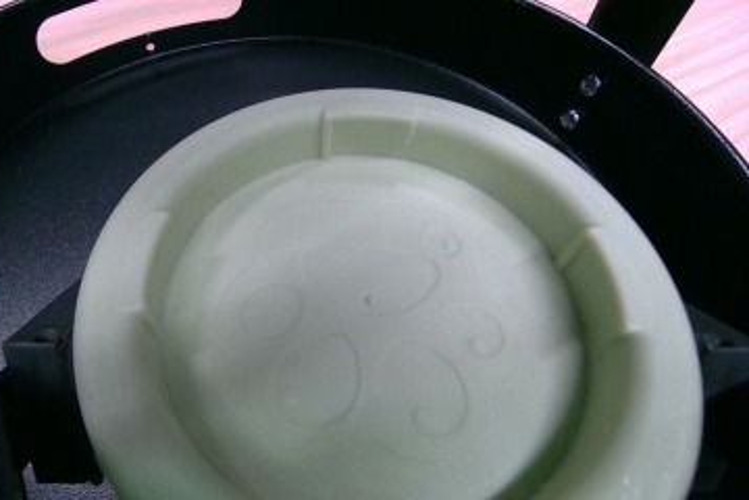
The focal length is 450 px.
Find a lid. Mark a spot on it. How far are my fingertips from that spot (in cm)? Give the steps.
Where the fingertips would meet: at (348, 280), depth ≈ 11.4 cm
Lid: at (381, 326), depth ≈ 7.4 cm
Forward = object depth − fingertip depth = 7.4 − 11.4 = -4.0 cm
Right of the fingertips ≈ 0.2 cm
Down from the fingertips ≈ 0.5 cm
Distance = √(forward² + right² + down²) = √((-4.0)² + 0.2² + 0.5²) = 4.0 cm
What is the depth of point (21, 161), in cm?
17.3
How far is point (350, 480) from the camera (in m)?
0.062
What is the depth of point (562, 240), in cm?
8.0
